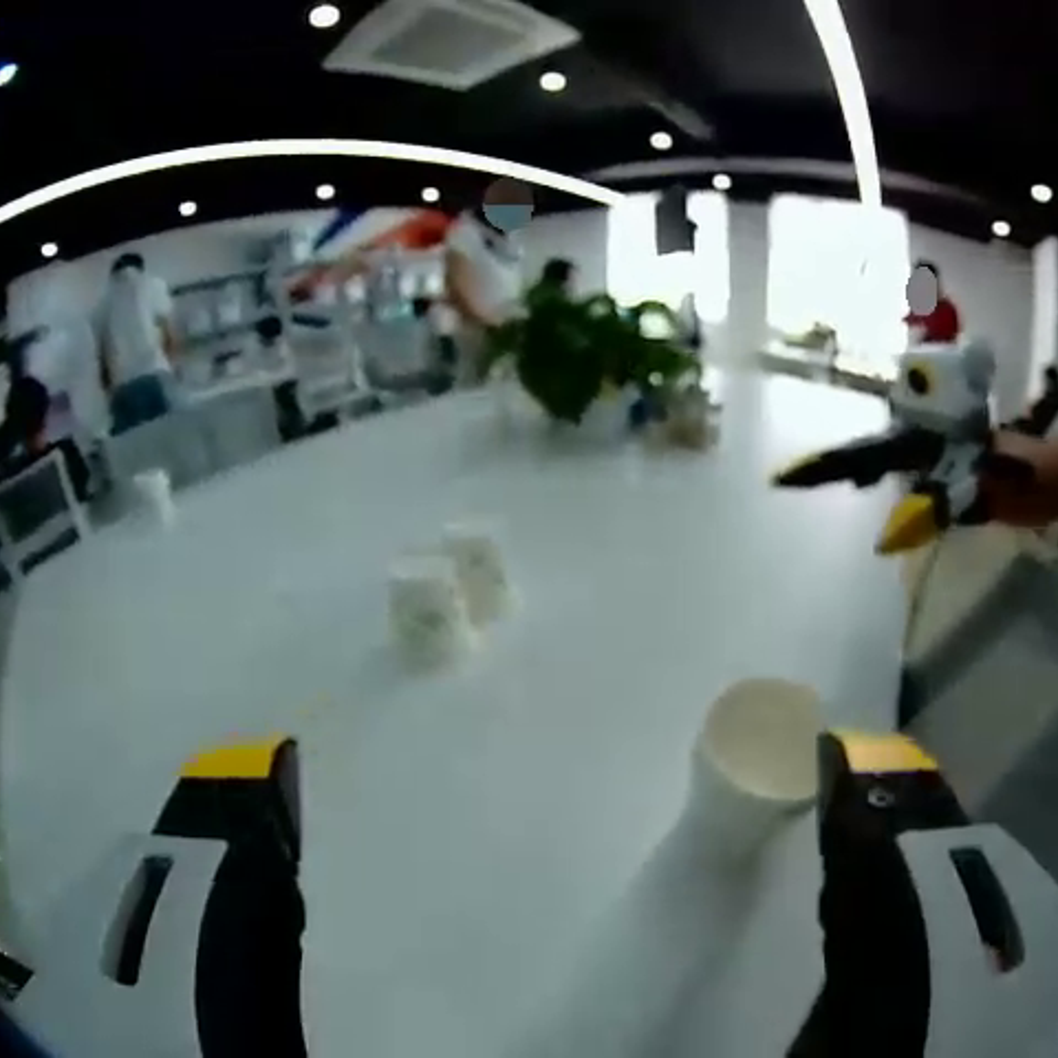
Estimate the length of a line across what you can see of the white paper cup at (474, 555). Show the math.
Actual span ~ 9.1 cm
Opposite edges: (461, 522), (498, 616)
Apparent span = sqrt((498 - 461)**2 + (616 - 522)**2) = 101 px
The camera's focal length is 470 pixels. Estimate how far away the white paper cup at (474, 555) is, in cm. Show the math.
Distance from the camera = focal length * actual span / apparent span = 470 * 9.1 / 101 = 42.3 cm
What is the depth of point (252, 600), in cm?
44.8
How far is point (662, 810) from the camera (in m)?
0.252
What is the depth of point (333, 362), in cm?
248.5
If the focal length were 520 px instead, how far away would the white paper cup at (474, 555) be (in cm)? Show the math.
Distance from the camera = focal length * actual span / apparent span = 520 * 9.1 / 101 = 46.9 cm
